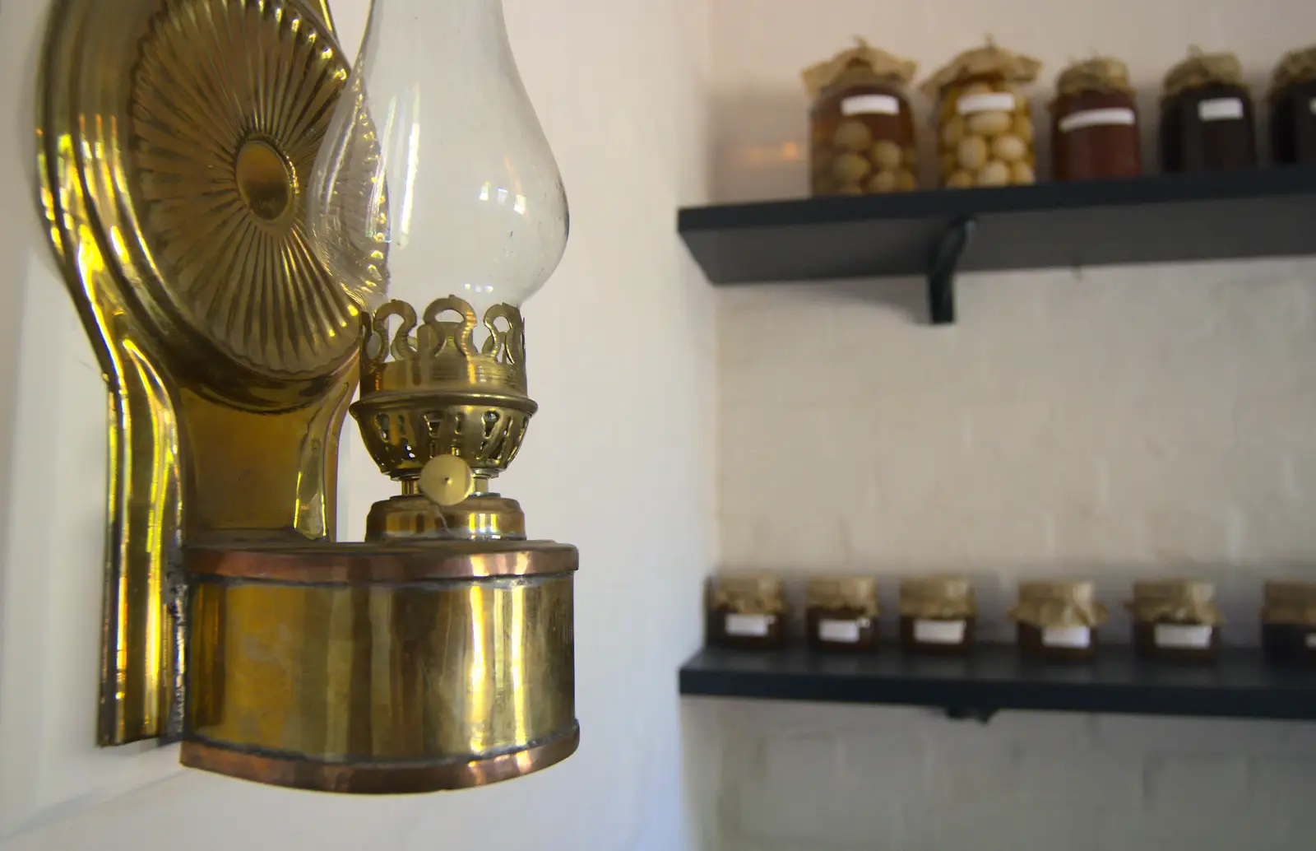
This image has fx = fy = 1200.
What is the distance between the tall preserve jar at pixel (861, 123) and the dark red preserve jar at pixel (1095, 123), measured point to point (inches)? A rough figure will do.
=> Looks like 8 in.
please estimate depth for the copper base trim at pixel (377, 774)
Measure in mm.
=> It's 429 mm away.
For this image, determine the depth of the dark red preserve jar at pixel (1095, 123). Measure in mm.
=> 1101 mm from the camera.
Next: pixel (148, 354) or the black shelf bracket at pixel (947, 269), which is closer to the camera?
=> Should be pixel (148, 354).
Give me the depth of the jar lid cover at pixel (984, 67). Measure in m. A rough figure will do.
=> Depth: 1.09 m.
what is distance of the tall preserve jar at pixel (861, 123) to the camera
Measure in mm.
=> Close to 1133 mm.
